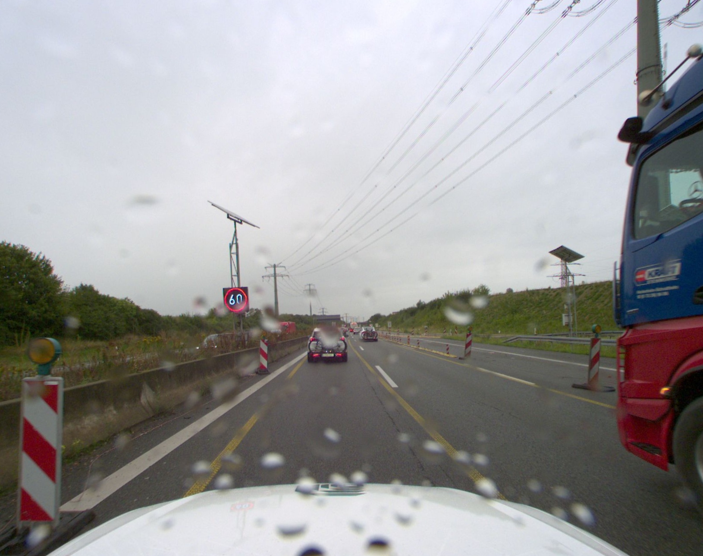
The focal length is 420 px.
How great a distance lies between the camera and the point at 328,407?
7.81 m

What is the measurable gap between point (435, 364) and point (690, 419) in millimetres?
13577

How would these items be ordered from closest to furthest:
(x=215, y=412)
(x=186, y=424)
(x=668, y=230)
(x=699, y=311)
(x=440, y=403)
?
(x=699, y=311) → (x=668, y=230) → (x=186, y=424) → (x=215, y=412) → (x=440, y=403)

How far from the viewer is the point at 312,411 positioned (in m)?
7.54

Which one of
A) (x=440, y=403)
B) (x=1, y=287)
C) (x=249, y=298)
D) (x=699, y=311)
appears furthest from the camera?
(x=1, y=287)

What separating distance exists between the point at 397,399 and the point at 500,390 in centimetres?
273

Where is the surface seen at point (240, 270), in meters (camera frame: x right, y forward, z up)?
(-5.14, 18.96, 0.28)

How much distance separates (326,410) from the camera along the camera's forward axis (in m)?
7.53

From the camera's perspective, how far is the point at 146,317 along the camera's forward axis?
6165 centimetres

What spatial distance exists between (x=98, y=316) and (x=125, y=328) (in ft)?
21.8

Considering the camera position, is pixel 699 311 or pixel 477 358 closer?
pixel 699 311

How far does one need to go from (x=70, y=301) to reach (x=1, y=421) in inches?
2288

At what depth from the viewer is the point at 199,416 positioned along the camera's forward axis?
703 centimetres

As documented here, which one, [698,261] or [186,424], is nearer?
[698,261]

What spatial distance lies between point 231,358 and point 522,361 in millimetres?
11615

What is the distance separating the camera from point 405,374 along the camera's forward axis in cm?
1316

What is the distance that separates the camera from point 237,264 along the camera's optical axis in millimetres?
19283

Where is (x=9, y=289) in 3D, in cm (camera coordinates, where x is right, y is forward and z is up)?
(-3624, 4194, -119)

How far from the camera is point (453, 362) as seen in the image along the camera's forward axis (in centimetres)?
1708

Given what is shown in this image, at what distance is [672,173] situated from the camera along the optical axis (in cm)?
359

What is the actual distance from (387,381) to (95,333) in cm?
5126

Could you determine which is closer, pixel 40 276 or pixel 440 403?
pixel 440 403

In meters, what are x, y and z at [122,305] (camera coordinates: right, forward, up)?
(-33.88, 59.36, -4.04)
